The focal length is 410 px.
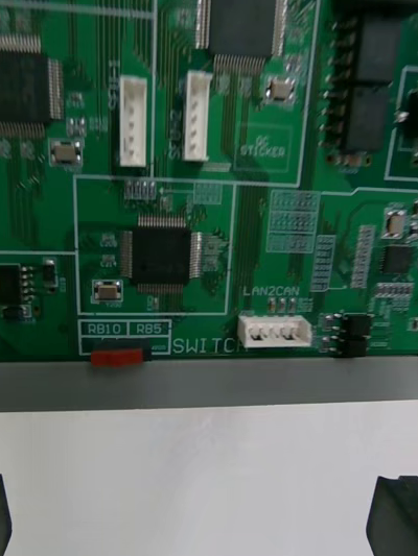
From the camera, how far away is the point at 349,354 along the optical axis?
0.266 feet

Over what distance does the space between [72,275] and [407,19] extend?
6.8 cm

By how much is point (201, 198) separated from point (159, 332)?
0.025m

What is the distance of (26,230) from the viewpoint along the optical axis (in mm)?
66

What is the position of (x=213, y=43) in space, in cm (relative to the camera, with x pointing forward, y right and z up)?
(6.3, 0.1, 3.6)

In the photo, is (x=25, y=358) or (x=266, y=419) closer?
(x=25, y=358)

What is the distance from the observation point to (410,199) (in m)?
0.075

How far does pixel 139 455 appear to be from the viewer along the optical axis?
5.94 inches

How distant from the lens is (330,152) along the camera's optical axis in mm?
71

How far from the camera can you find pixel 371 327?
0.081 metres

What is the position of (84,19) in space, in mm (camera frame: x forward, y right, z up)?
(60, -18, 38)

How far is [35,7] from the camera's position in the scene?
5.9cm

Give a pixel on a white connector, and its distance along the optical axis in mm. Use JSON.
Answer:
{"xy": [276, 332], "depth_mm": 76}

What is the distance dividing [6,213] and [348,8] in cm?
6.1

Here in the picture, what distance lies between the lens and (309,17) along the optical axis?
6.5 centimetres

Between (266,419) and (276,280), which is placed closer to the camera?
(276,280)

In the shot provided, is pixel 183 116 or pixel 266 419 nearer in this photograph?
pixel 183 116
